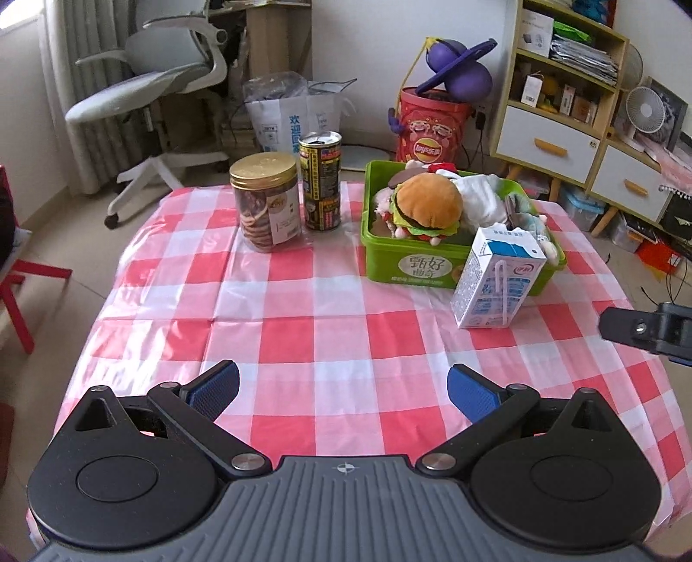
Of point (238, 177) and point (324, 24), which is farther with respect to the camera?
point (324, 24)

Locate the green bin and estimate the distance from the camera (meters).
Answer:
(415, 270), 0.355 meters

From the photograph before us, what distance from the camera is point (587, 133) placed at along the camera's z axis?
75.2cm

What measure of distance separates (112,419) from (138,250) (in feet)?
1.46

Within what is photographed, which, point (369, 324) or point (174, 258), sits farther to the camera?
point (174, 258)

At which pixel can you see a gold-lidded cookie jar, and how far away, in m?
(266, 201), 0.358 m

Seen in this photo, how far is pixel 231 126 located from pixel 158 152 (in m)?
0.34

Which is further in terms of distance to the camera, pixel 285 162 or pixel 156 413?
pixel 285 162

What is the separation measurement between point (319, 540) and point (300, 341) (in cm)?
28.2

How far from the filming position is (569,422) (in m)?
0.07

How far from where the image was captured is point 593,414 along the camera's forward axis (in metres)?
0.07

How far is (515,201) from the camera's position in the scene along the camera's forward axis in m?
0.38

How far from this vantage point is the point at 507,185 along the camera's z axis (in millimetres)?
455

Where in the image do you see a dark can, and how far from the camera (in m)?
[321, 182], 0.386 m

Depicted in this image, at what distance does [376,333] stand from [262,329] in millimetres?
118

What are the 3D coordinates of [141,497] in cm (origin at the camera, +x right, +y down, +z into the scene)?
(-3.8, 3.8, 4.2)

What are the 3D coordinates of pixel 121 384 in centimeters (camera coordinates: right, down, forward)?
(-23.6, 9.7, 27.0)

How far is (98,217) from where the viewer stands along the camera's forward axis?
3.394ft

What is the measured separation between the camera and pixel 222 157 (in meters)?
1.21

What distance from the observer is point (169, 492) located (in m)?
0.04

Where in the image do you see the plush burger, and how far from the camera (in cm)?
(426,203), 29.5 cm

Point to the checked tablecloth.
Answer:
(303, 337)
